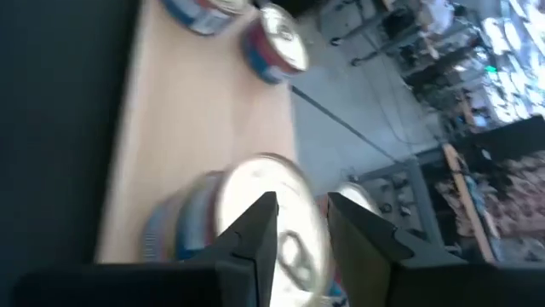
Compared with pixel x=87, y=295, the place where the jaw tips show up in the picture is higher.
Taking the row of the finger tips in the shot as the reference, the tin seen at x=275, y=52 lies above it.
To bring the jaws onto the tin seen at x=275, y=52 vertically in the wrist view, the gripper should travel 2 in up.
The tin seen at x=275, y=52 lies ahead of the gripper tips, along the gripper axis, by 9 in.
